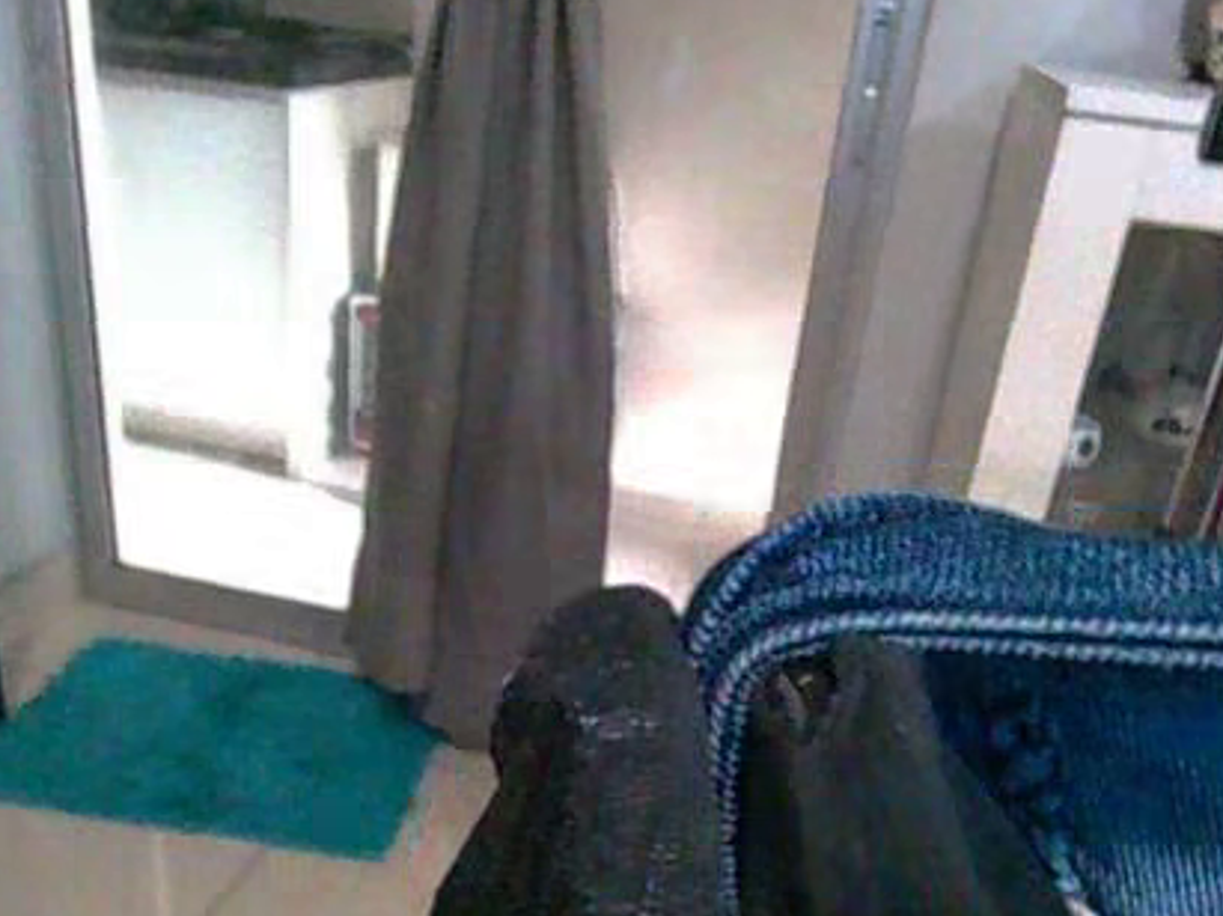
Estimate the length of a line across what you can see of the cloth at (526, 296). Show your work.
True size ≈ 22.4 cm
Edges: (386, 282), (611, 305)
Apparent size = sqrt((611 - 386)^2 + (305 - 282)^2) = 226 px
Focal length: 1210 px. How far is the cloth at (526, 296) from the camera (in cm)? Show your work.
Distance = focal length * true size / apparent size = 1210 * 22.4 / 226 = 119.9 cm
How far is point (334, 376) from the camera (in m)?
1.478
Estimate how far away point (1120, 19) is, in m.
1.082
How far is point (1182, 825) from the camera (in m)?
0.103
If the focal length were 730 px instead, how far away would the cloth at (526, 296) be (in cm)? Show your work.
Distance = focal length * true size / apparent size = 730 * 22.4 / 226 = 72.4 cm
